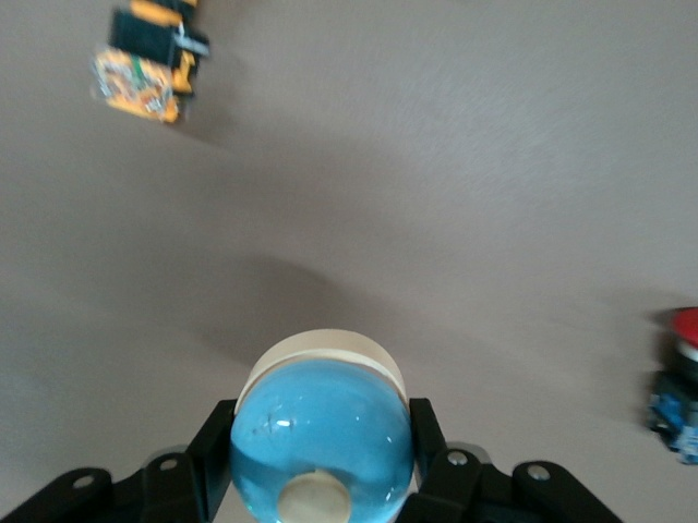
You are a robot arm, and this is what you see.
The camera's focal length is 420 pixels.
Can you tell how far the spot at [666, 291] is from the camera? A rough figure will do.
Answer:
223 millimetres, roughly.
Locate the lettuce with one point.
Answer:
I'd need a view that shows the lettuce, and this one doesn't.
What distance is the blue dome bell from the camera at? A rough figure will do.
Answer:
About 116 millimetres.
